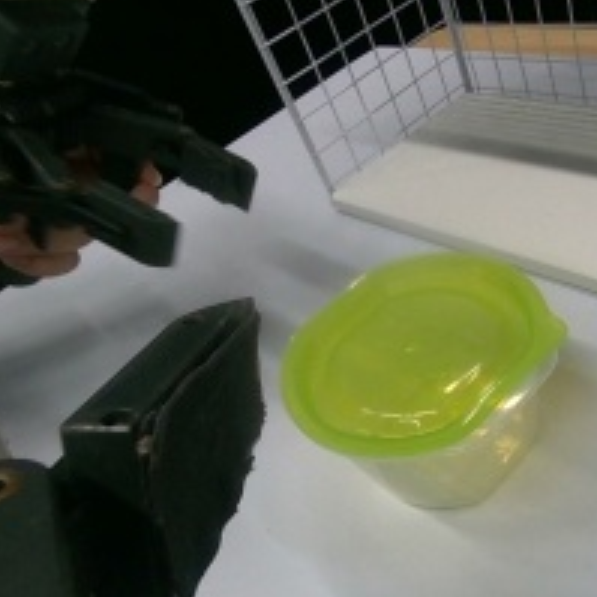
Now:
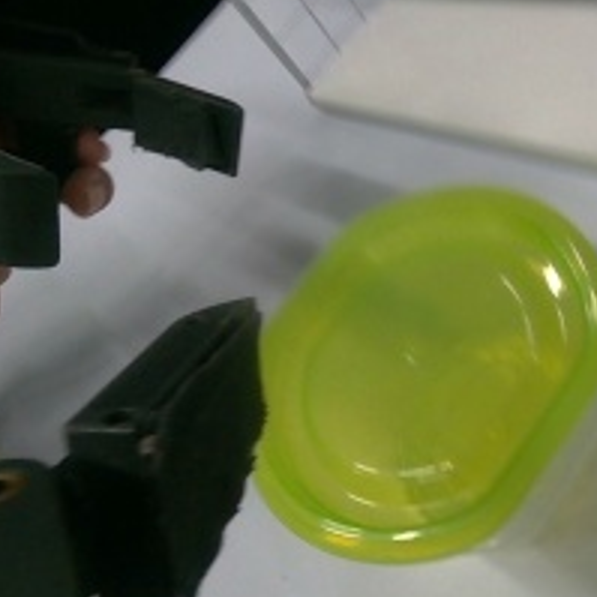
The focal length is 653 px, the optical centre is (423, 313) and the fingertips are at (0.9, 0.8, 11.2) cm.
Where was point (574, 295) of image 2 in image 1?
[526, 320]
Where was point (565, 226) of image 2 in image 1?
[529, 283]
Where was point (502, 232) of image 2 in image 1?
[483, 284]
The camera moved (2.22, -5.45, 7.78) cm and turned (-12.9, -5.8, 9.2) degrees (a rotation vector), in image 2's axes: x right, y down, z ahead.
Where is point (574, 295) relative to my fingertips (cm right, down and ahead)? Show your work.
Match in image 1: (526, 320)
Lens distortion: small
With the camera's turn undone = (526, 320) rotated by (12.9, 5.8, -9.2) degrees = (586, 147)
Shift in y = 147 - 295 = -148 px
Pixels from centre = 147 - 313 = -166 px
Depth = (focal length × move down - pixels from centre × move ahead) / shift = (653 × (-5.45) - (-166) × 7.78) / (-148) = (-3558.85 - (-1291.48)) / (-148) = -2267.37 / (-148) = 15.3 cm
Right of the camera = (x - centre x) × depth / focal length = (574 - 423) × 15.3 / 653 = 3.5 cm
Down from the camera = (y - centre y) × depth / focal length = (295 - 313) × 15.3 / 653 = -0.4 cm
From the fingertips = (right, down, depth) - fingertips = (3.5, -0.4, 15.3) - (0.9, 0.8, 11.2) = (2.6, -1.2, 4.1) cm
Between the fingers? no
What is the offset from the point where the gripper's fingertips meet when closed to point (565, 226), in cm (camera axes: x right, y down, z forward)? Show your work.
Match in image 1: (529, 283)
Lens distortion: small
With the camera's turn undone = (529, 283) rotated by (12.9, 5.8, -9.2) degrees = (585, 106)
Shift in y = 106 - 226 = -120 px
Pixels from centre = 106 - 313 = -207 px
Depth = (focal length × move down - pixels from centre × move ahead) / shift = (653 × (-5.45) - (-207) × 7.78) / (-120) = (-3558.85 - (-1610.46)) / (-120) = -1948.39 / (-120) = 16.2 cm
Right of the camera = (x - centre x) × depth / focal length = (565 - 423) × 16.2 / 653 = 3.5 cm
Down from the camera = (y - centre y) × depth / focal length = (226 - 313) × 16.2 / 653 = -2.2 cm
From the fingertips = (right, down, depth) - fingertips = (3.5, -2.2, 16.2) - (0.9, 0.8, 11.2) = (2.6, -3.0, 5.0) cm
Between the fingers? no
